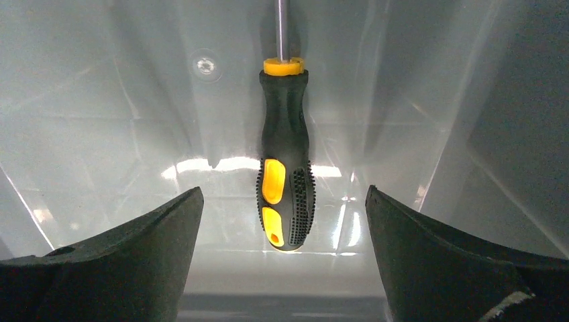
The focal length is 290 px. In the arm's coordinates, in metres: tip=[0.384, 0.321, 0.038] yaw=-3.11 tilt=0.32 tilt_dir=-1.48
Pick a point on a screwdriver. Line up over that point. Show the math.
Screwdriver: at (284, 173)
Where the gripper would land: (283, 193)
Error right in the picture: about 0.001 m
Error up in the picture: about 0.019 m
Picture right, in the arm's axes = (cos(yaw), sin(yaw)) = (cos(-3.11), sin(-3.11)) = (-1.000, -0.032)
Picture up, in the arm's axes = (-sin(yaw), cos(yaw)) = (0.032, -1.000)
Move = error right * picture right + error up * picture up = 0.001 * (-1.000, -0.032) + 0.019 * (0.032, -1.000) = (0.000, -0.019) m
New position = tip + move = (0.384, 0.321) + (0.000, -0.019) = (0.384, 0.302) m
Length of the move = sqrt(0.000^2 + (-0.019)^2) = 0.019 m
Already lined up (within 0.02 m)? 0.019 < 0.02, so yes
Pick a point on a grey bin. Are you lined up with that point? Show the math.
Grey bin: at (101, 134)
Where the gripper would land: (283, 193)
Error right in the picture: about -0.095 m
Error up in the picture: about 0.026 m
Picture right, in the arm's axes = (cos(yaw), sin(yaw)) = (cos(-3.11), sin(-3.11)) = (-1.000, -0.032)
Picture up, in the arm's axes = (-sin(yaw), cos(yaw)) = (0.032, -1.000)
Move = error right * picture right + error up * picture up = -0.095 * (-1.000, -0.032) + 0.026 * (0.032, -1.000) = (0.096, -0.023) m
New position = tip + move = (0.384, 0.321) + (0.096, -0.023) = (0.480, 0.298) m
Length of the move = sqrt(0.096^2 + (-0.023)^2) = 0.099 m
Lined up (within 0.02 m)? 0.099 >= 0.02, so no
